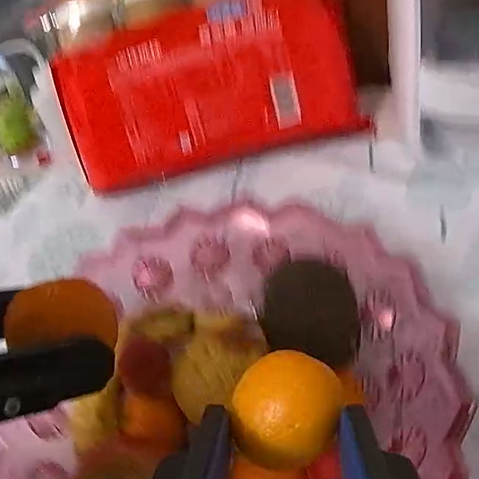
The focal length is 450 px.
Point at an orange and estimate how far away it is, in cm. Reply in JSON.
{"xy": [288, 399], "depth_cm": 11.2}
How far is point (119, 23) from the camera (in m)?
0.34
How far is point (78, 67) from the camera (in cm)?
34.5
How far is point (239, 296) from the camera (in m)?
0.31
